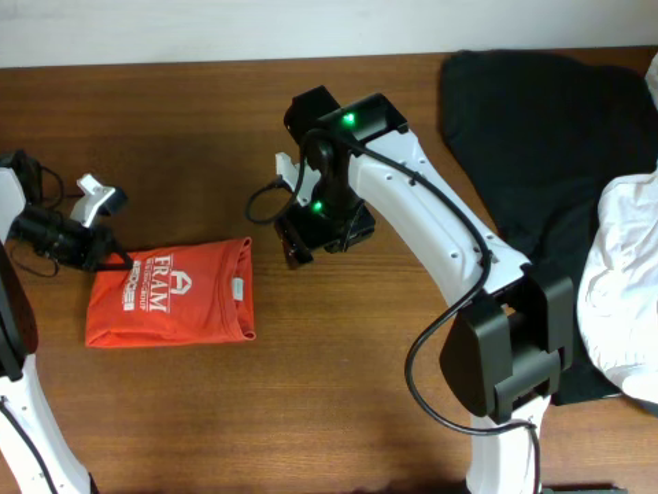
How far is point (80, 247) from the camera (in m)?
0.86
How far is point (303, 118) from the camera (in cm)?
68.8
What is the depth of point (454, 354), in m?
0.52
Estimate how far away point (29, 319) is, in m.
0.60
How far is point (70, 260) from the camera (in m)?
0.87
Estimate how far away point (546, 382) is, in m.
0.53
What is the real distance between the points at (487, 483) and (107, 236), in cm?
56.2
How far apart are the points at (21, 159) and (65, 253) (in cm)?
14.4
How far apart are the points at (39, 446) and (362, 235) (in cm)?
42.6
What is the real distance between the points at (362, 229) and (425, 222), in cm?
22.4
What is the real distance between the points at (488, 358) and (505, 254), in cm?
8.5
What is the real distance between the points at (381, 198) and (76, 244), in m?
0.46
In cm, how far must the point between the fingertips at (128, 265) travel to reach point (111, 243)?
5.7
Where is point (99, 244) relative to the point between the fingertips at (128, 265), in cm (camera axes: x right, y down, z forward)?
-2.6, -3.1, -6.6
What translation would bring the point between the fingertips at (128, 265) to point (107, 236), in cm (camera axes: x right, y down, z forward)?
-1.0, -4.2, -8.4
